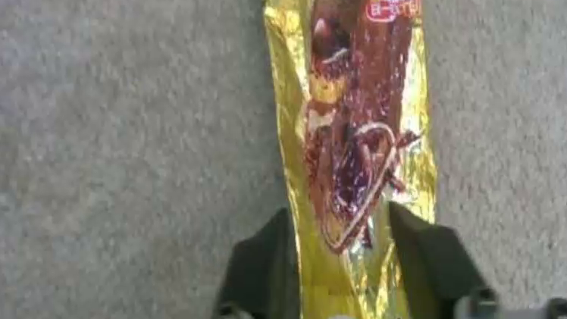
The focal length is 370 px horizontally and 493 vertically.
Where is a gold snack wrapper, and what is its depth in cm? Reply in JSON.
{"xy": [355, 151], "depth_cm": 14.7}
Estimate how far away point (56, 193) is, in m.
0.134
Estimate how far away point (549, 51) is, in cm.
19.5
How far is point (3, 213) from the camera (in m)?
0.129
